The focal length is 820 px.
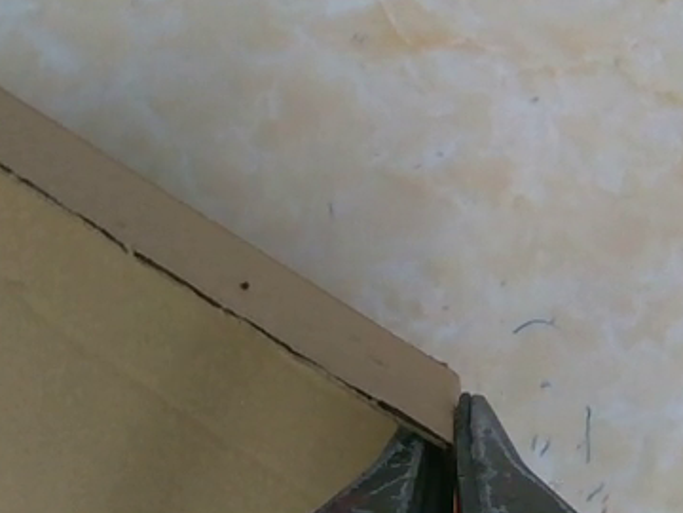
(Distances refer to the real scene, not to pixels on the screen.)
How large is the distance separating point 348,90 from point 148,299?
24.3 centimetres

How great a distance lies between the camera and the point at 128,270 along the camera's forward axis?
0.163 metres

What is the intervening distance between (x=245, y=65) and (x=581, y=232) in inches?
6.76

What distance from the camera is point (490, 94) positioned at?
0.387 m

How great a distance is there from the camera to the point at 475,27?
1.292 feet

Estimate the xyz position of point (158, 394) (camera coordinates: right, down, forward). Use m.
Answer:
(-0.034, 0.026, 0.163)

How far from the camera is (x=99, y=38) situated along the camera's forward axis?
0.391 meters

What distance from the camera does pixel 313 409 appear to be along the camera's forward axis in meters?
0.153

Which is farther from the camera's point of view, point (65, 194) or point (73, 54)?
point (73, 54)

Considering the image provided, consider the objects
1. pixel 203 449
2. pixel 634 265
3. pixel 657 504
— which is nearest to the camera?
pixel 203 449

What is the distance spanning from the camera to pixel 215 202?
375 mm

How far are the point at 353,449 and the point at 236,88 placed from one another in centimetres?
26.5

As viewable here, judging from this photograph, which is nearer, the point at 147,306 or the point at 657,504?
the point at 147,306

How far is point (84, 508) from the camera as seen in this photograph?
0.553ft

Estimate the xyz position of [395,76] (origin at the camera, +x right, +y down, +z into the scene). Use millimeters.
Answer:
(27, -83, 388)

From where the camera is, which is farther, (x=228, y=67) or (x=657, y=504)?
(x=228, y=67)

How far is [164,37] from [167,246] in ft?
0.822

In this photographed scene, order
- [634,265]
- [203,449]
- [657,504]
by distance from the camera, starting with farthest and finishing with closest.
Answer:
[634,265]
[657,504]
[203,449]

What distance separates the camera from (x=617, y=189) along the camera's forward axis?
0.378 metres

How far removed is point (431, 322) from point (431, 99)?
104mm

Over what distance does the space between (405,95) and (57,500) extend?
0.263m

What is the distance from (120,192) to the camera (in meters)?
0.171

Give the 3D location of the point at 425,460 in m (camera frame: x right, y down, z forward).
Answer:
(0.012, 0.028, 0.111)
